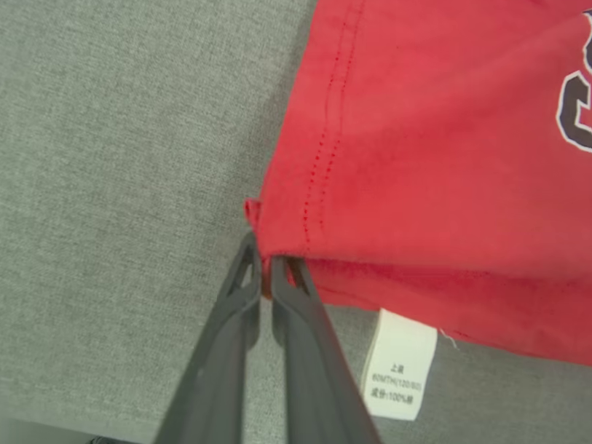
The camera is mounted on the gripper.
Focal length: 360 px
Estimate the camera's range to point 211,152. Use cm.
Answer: 12.8
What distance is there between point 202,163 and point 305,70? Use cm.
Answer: 5.3
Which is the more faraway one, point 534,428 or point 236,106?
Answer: point 534,428
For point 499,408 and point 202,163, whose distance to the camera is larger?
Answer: point 499,408
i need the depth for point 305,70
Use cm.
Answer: 13.4
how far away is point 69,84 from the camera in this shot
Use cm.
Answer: 11.6
